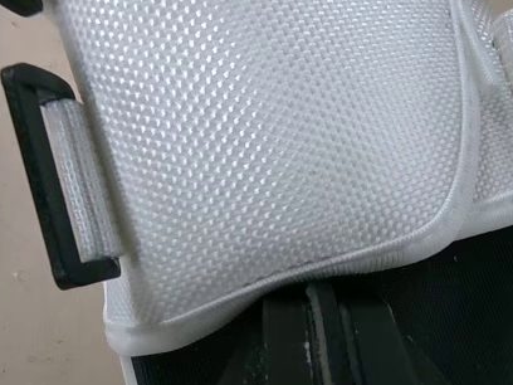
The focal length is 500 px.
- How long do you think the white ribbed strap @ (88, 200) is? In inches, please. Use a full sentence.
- End to end, the white ribbed strap @ (88, 200) spans about 1.0 inches.
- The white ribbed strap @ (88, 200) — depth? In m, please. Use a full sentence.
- From the viewpoint of this photo, the white ribbed strap @ (88, 200) is 0.072 meters away.
